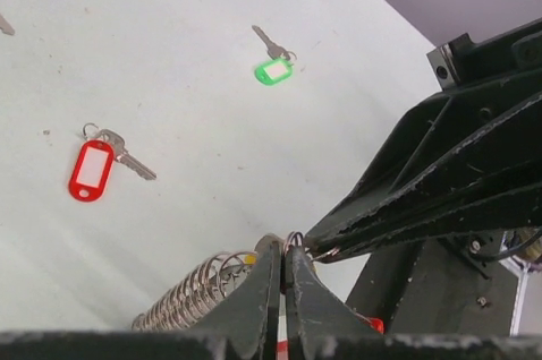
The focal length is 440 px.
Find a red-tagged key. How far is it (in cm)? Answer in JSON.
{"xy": [95, 160], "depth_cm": 30.8}
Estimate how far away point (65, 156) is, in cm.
30.4
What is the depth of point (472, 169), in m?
0.143
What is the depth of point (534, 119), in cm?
12.6
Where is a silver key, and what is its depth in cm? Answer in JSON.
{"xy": [274, 50], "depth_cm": 46.9}
